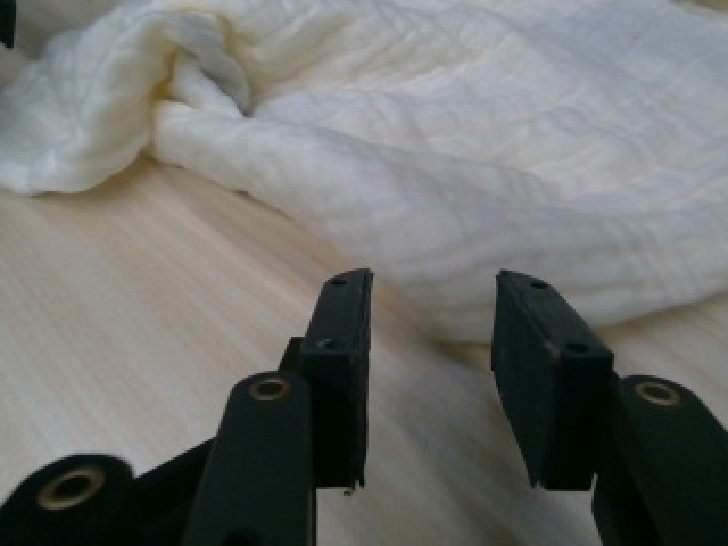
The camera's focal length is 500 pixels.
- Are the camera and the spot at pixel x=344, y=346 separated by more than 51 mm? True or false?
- True
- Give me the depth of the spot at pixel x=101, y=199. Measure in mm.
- About 170 mm
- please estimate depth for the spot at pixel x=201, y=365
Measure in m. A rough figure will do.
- About 0.13 m
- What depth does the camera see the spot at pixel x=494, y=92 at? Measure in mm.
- About 170 mm
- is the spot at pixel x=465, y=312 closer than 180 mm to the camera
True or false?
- True
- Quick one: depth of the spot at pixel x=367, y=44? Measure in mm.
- About 182 mm
